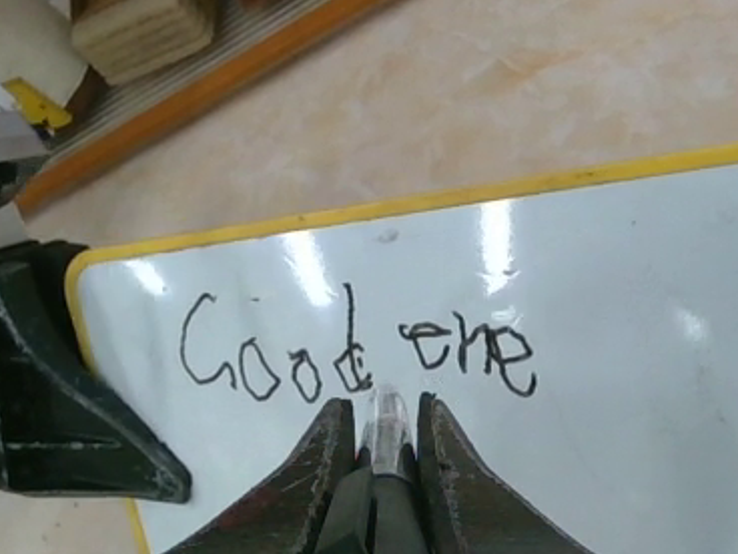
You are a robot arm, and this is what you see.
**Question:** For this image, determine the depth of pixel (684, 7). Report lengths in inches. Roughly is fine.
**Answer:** 18 in, roughly.

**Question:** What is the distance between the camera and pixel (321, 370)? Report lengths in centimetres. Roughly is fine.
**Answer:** The depth is 28 cm.

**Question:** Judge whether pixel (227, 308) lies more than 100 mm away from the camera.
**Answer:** yes

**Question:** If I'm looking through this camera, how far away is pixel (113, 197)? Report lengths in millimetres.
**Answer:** It's roughly 619 mm from the lens.

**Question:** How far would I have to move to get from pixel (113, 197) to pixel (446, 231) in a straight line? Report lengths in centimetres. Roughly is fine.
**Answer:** It comes to 43 cm.

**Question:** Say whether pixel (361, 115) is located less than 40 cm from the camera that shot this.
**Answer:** no

